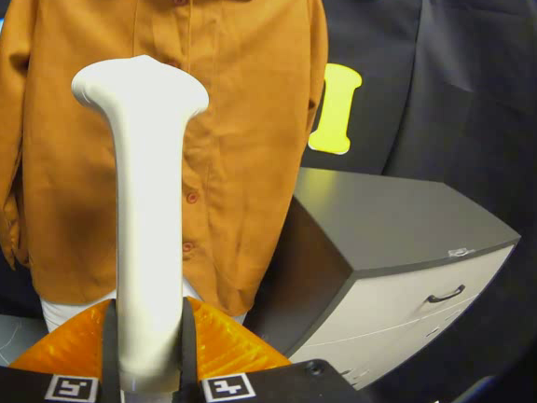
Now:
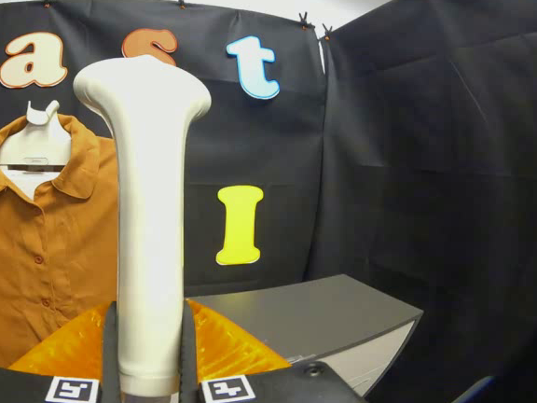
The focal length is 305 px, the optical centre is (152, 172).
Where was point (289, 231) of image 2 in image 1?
[378, 128]
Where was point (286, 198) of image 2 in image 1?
[381, 92]
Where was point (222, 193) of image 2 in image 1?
[326, 69]
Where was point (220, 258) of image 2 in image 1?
[312, 141]
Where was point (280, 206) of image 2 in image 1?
[374, 99]
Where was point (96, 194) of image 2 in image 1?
out of view
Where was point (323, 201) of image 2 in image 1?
[410, 112]
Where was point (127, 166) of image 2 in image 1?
moved
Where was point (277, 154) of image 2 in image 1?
[376, 48]
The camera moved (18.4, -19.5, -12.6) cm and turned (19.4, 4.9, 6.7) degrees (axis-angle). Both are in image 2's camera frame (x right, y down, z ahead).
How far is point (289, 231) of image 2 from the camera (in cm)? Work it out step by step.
Match in image 1: (378, 128)
Lens distortion: too large to triangulate
Depth ≈ 105.8 cm
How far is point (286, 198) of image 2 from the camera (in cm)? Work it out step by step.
Match in image 1: (381, 92)
Lens distortion: too large to triangulate
Depth ≈ 105.2 cm
